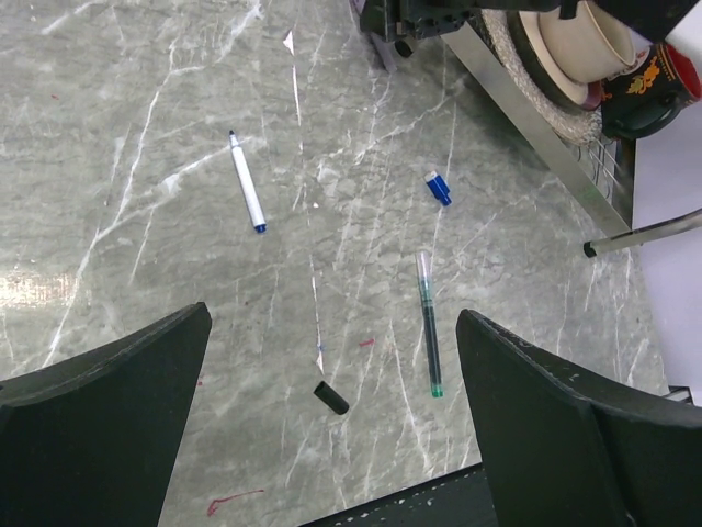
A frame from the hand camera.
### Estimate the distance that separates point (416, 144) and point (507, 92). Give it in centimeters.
About 11.8 cm

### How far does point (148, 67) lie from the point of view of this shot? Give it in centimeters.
About 32.9 cm

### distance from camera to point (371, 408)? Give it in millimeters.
About 372 mm

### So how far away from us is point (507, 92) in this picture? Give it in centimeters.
About 47.2 cm

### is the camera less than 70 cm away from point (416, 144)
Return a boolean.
True

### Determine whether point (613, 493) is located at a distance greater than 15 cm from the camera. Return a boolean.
False

